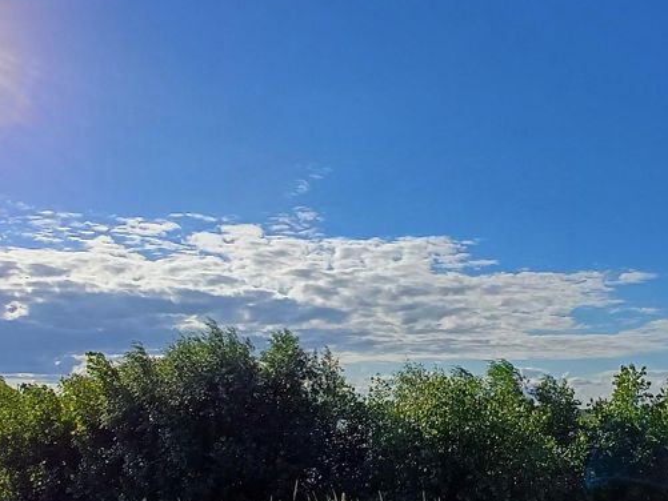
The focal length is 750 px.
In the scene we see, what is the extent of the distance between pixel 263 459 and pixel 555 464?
13.6 feet

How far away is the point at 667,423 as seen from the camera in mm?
11260

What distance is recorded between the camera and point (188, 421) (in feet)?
32.1

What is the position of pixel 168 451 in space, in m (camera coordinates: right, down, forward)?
(-2.08, 2.63, 9.63)

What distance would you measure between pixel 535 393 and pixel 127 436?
6709 millimetres

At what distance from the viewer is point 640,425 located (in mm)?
11249

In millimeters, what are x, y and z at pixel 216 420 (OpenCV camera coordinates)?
(-1496, 2281, 9815)

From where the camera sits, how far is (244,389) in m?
9.92

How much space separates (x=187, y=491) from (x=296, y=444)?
1.47m

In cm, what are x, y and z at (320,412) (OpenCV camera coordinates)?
(-15, 229, 1024)

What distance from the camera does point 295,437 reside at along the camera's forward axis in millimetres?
9792

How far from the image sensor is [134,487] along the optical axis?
9659mm

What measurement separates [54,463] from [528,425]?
6.63m

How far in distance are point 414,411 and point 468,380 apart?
3.57ft

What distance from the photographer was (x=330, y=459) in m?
10.00

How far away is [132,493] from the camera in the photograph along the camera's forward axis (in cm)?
964

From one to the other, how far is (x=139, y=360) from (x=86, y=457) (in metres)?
1.45

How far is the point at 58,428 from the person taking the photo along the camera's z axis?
414 inches
